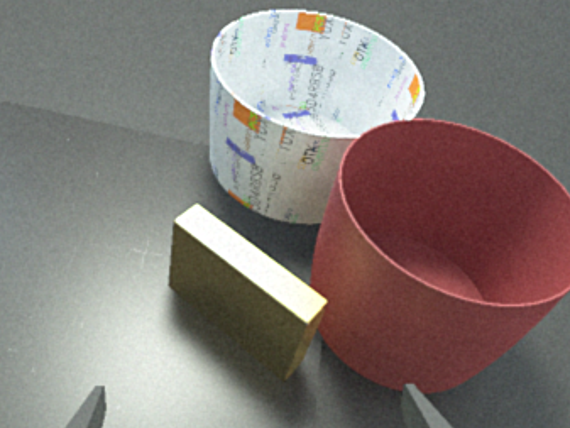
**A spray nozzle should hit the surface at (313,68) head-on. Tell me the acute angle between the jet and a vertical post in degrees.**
85 degrees.

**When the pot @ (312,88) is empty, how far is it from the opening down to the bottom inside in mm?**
85 millimetres.

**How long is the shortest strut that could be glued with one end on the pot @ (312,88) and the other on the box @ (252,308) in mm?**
67 millimetres.

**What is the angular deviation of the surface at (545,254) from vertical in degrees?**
2 degrees.

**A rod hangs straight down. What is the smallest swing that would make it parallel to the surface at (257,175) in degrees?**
5 degrees.

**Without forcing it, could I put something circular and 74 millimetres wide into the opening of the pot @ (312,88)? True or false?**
True.

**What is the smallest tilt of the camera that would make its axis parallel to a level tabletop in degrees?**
46 degrees.

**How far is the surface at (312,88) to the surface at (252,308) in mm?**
245 millimetres.

